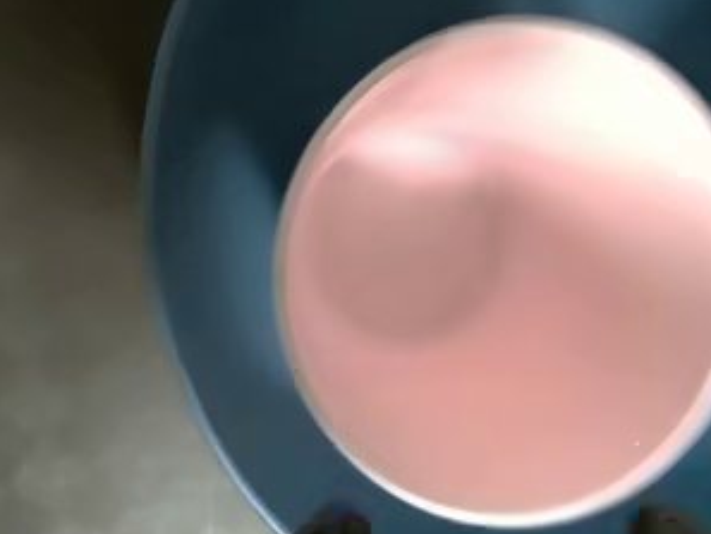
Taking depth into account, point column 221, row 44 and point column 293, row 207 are 0.055 metres apart.
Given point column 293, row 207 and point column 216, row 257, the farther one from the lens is point column 216, row 257.
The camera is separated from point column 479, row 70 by 0.116 metres.
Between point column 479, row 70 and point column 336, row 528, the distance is 0.068 metres.
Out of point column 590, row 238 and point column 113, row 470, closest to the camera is point column 590, row 238.
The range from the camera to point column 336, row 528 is 0.088 metres.
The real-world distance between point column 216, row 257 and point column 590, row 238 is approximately 0.076 metres.
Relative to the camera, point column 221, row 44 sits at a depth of 0.148 metres.
